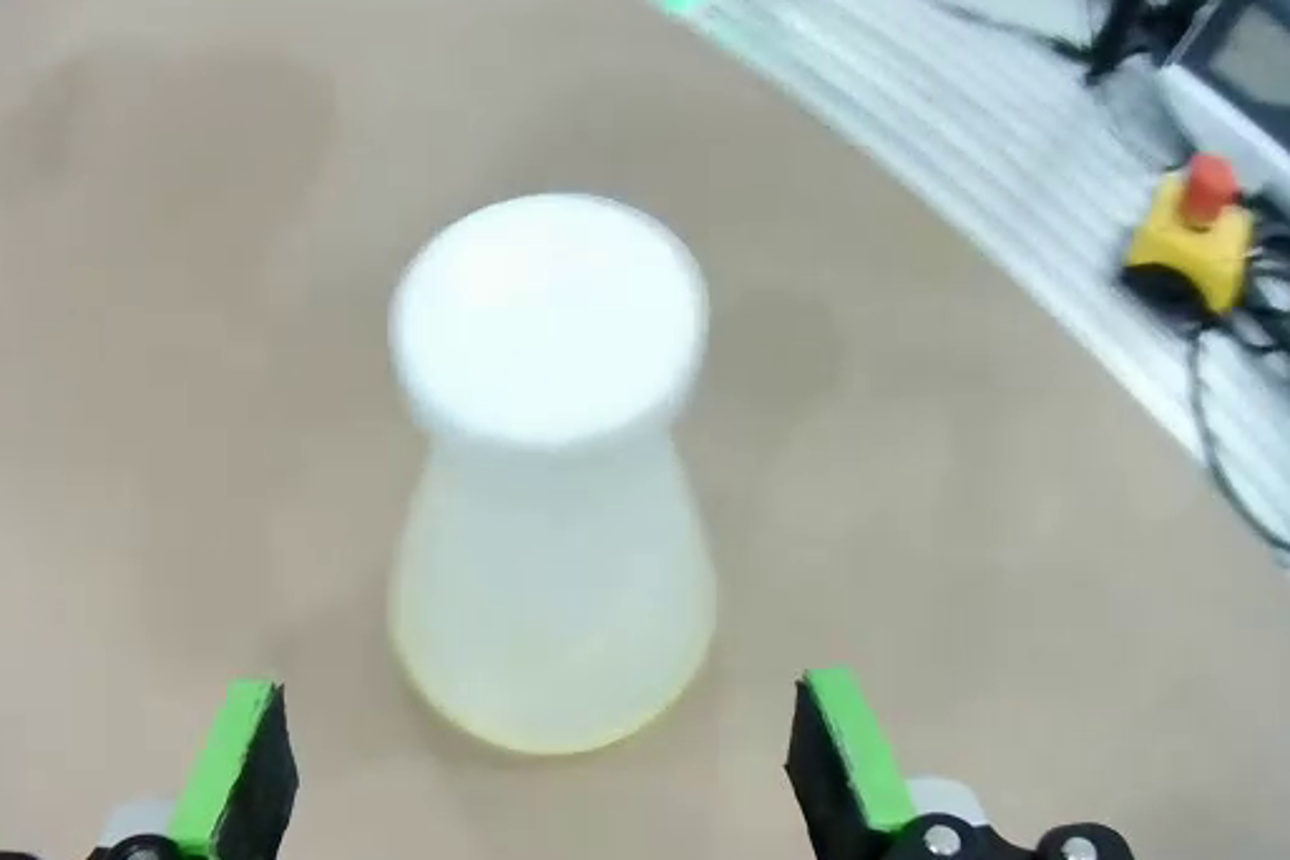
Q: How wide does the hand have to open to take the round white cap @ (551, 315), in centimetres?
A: 5.2 cm
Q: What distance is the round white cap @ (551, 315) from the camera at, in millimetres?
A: 148 mm
